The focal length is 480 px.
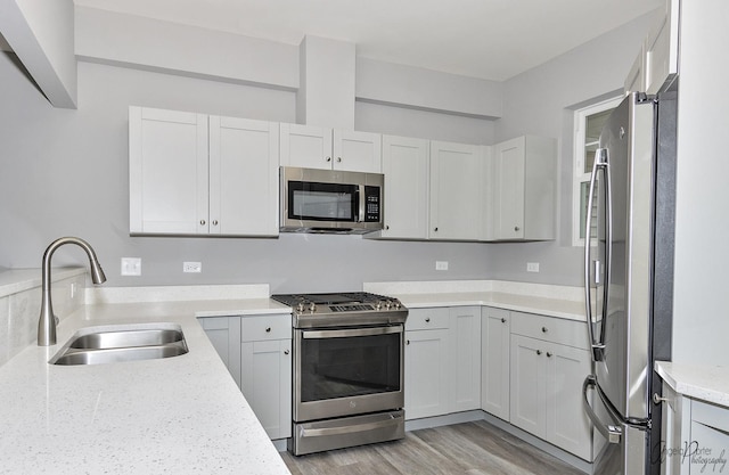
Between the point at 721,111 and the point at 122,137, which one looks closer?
the point at 721,111

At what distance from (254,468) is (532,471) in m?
2.50

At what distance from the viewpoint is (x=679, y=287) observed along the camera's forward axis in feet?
5.37

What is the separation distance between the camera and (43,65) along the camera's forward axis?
7.64ft

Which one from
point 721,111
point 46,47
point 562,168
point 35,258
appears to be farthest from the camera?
point 562,168

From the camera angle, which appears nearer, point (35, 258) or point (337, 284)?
point (35, 258)

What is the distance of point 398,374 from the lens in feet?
10.6

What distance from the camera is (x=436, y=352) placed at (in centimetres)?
341

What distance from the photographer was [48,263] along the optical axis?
1.76 metres

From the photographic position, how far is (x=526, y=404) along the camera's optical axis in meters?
3.15

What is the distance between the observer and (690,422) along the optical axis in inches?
57.2

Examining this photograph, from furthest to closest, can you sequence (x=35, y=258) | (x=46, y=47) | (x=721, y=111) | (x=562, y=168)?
(x=562, y=168) → (x=35, y=258) → (x=46, y=47) → (x=721, y=111)

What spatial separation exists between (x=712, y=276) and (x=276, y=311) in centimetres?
219

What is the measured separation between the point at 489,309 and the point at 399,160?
128cm

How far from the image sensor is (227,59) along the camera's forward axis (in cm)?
332

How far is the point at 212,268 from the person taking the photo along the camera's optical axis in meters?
3.36

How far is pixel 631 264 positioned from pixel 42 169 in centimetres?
328

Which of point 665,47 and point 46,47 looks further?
point 46,47

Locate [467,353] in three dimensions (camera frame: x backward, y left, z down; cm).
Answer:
(-352, -75, 85)

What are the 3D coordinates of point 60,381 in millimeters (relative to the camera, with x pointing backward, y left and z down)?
(-1367, 863, 408)

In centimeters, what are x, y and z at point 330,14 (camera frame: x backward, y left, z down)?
(-305, 21, -142)

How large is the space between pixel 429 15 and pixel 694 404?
2.57 meters

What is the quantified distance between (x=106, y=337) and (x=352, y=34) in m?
2.46
